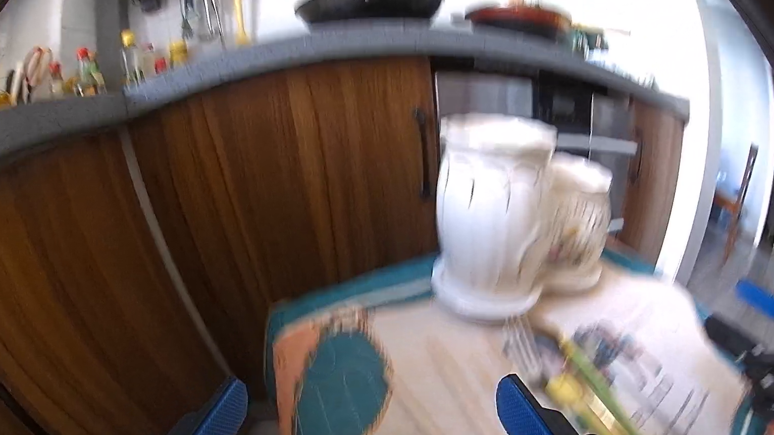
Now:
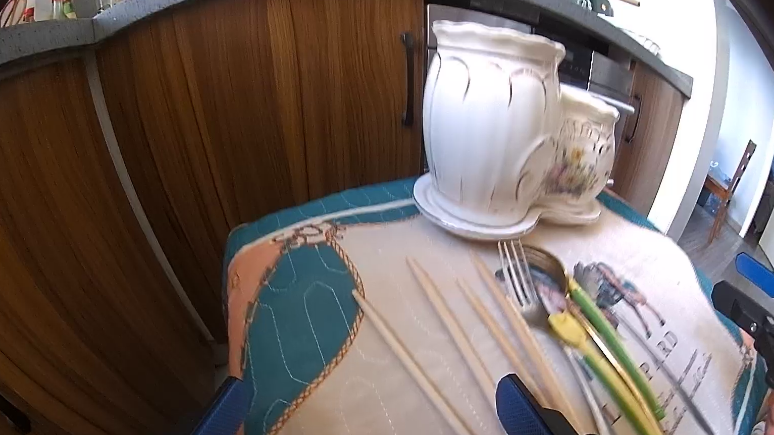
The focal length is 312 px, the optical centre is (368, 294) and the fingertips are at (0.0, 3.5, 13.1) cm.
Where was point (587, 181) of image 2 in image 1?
[583, 254]
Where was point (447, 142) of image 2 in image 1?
[457, 239]
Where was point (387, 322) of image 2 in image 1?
[412, 394]
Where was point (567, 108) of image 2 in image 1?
[561, 191]
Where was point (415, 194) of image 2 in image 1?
[434, 281]
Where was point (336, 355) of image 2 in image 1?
[371, 423]
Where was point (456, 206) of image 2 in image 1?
[468, 292]
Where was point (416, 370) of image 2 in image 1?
[436, 434]
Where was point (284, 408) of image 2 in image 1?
out of view
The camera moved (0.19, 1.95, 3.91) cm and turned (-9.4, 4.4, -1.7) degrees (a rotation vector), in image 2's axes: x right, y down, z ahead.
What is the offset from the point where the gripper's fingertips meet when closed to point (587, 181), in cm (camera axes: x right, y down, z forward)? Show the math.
Match in image 1: (583, 254)
Lens distortion: too large to triangulate
Depth ~ 18.4 cm
Right of the camera ~ 16.8 cm
Down from the camera ~ -8.7 cm
Offset = (right, down, depth) - fingertips = (16.8, -8.7, 18.4) - (0.0, 3.5, 13.1) = (16.8, -12.2, 5.3) cm
If I closed now, would that point be between the fingertips? no
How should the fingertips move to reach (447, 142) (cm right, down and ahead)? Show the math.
Match in image 1: (457, 239)
Lens distortion: too large to triangulate
Depth ~ 16.7 cm
Right of the camera ~ 4.7 cm
Down from the camera ~ -9.2 cm
Offset = (right, down, depth) - fingertips = (4.7, -9.2, 16.7) - (0.0, 3.5, 13.1) = (4.7, -12.7, 3.6) cm
If I closed now, would that point be between the fingertips? no
